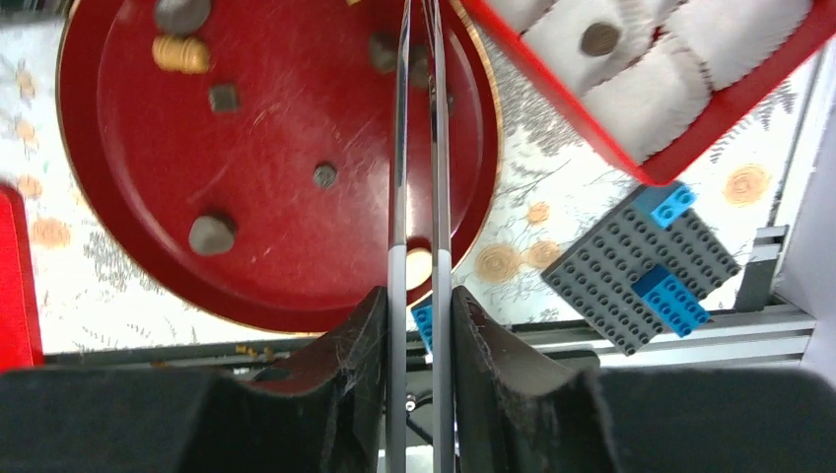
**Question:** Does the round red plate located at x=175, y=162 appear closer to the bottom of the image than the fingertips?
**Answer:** No.

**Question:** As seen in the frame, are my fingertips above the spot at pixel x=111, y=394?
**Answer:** Yes.

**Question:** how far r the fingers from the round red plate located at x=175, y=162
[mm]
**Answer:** About 263 mm from the round red plate located at x=175, y=162.

